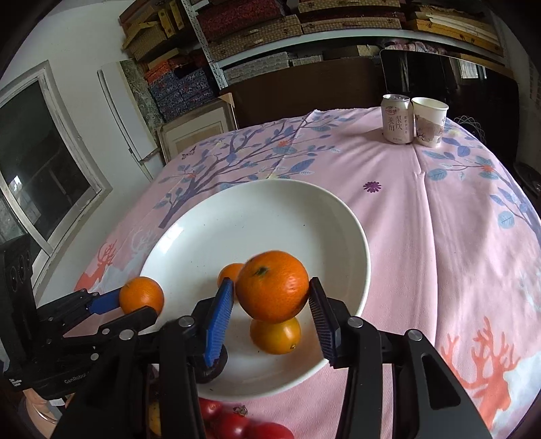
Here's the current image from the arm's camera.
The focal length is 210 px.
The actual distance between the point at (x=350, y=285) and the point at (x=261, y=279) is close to 8.3 cm.
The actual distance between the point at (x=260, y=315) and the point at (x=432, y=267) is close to 16.8 cm.
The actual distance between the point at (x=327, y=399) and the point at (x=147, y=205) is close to 50.9 cm.
